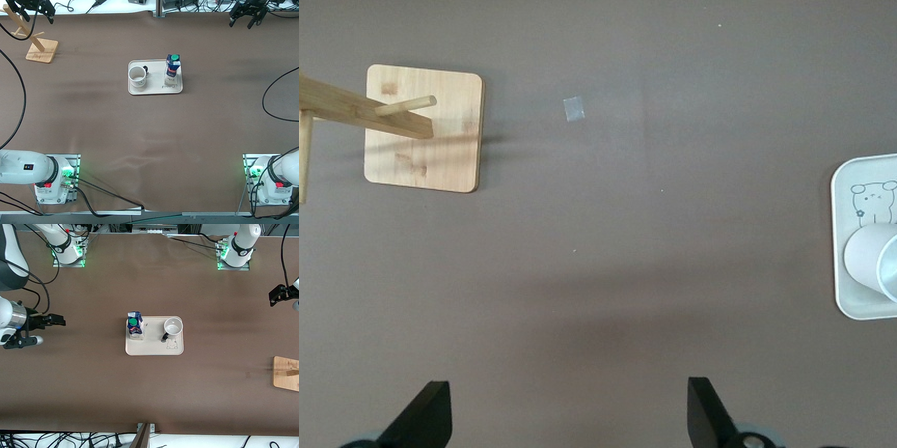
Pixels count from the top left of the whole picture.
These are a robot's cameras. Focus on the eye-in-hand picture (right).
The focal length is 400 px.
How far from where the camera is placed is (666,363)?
22.44 inches

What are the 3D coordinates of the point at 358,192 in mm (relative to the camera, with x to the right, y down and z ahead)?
(-344, -45, 576)

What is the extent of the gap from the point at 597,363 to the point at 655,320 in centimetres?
10.6

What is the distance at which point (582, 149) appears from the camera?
0.55m

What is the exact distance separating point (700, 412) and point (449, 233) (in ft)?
1.67

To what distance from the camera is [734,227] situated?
0.55m

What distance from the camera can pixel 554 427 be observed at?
0.59m

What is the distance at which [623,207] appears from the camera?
0.55 m

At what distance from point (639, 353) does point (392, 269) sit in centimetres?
37.8

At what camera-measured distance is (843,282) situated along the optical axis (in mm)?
541

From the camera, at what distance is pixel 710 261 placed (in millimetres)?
554

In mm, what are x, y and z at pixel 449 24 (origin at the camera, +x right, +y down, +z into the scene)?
(-199, -269, 546)

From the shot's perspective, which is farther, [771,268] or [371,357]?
[371,357]

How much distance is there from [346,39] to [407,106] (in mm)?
256

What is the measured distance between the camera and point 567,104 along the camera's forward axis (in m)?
0.55

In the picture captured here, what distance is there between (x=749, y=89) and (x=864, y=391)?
0.45m

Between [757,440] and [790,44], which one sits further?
[790,44]

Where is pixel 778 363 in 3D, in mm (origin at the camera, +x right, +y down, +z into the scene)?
(255, 198, 561)

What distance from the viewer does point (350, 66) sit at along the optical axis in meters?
0.56

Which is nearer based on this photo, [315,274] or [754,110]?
[754,110]

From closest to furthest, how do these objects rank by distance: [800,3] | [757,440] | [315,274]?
[757,440], [800,3], [315,274]

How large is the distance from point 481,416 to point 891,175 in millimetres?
669

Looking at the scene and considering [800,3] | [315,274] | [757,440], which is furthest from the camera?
[315,274]
